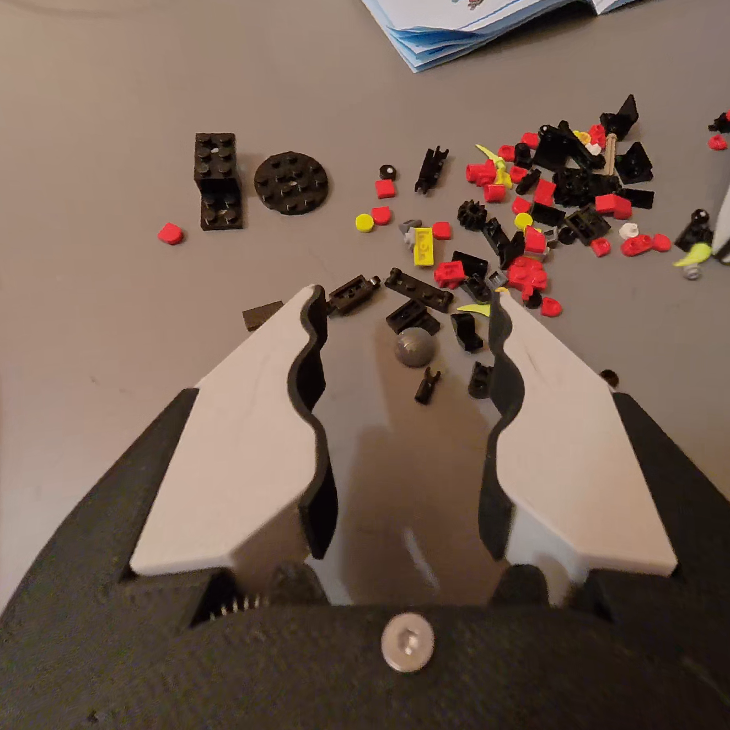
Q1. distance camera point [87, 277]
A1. 7.4 inches

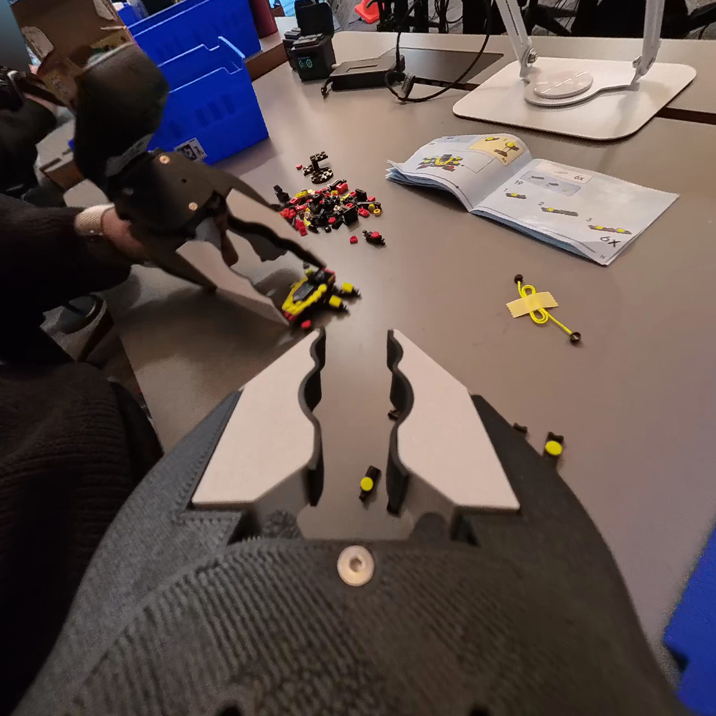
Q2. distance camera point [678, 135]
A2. 11.7 inches

